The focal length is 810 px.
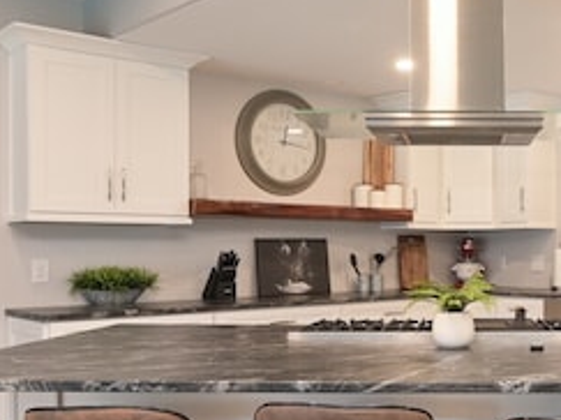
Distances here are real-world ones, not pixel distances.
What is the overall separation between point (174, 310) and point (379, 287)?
202 cm

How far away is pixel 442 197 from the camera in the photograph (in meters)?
6.24

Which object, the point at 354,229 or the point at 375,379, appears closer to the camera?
the point at 375,379

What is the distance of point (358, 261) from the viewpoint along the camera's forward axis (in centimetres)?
648

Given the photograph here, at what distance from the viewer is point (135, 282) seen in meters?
5.10

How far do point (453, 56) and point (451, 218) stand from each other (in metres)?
3.36

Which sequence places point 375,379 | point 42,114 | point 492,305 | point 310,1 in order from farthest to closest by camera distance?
point 42,114 → point 310,1 → point 492,305 → point 375,379

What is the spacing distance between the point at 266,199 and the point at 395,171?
1091mm

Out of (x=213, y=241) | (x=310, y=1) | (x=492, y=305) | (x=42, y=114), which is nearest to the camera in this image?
(x=492, y=305)

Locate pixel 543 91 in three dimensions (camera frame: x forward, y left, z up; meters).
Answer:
(6.01, -2.03, 0.93)

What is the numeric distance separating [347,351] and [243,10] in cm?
224

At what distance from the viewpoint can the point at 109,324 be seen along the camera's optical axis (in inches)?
187

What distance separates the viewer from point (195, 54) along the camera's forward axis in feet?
17.3

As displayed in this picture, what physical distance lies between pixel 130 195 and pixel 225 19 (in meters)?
1.26

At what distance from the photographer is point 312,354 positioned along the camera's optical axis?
102 inches

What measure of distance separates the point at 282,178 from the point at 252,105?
1.93ft

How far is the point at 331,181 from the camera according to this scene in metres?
6.46

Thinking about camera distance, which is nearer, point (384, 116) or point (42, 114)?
point (384, 116)

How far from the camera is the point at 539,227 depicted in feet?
19.9

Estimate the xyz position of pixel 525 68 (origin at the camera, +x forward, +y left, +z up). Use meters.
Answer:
(5.30, -1.65, 0.97)

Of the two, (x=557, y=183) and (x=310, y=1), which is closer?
(x=310, y=1)

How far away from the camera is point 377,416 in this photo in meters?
1.92

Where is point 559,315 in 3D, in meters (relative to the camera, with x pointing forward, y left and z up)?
(5.41, -1.96, -0.74)
